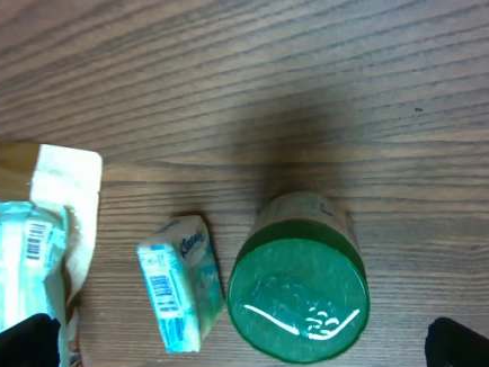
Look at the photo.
How far does the small Kleenex pack @ [178, 263] lie from the point of view of this shot?
roughly 208 millimetres
From the green-lidded jar @ [298, 296], how far is the small Kleenex pack @ [178, 263]?
roughly 76 millimetres
What's the range from the camera to the green-lidded jar @ [298, 296]?
roughly 165 millimetres
